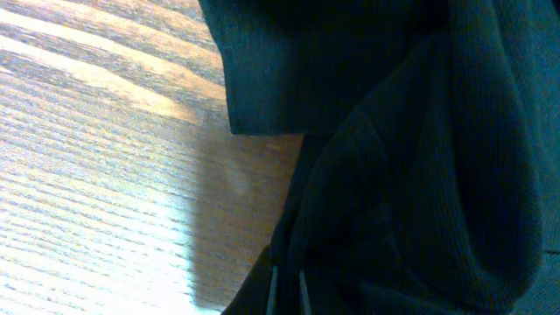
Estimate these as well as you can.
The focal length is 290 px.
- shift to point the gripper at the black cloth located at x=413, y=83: Right 4.7 cm, up 5.2 cm
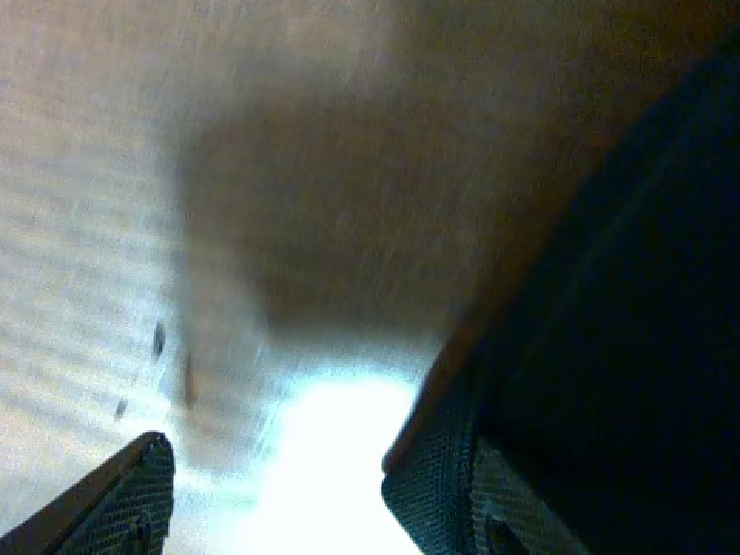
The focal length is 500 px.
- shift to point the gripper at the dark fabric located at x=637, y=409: Right 6.2 cm, up 1.0 cm
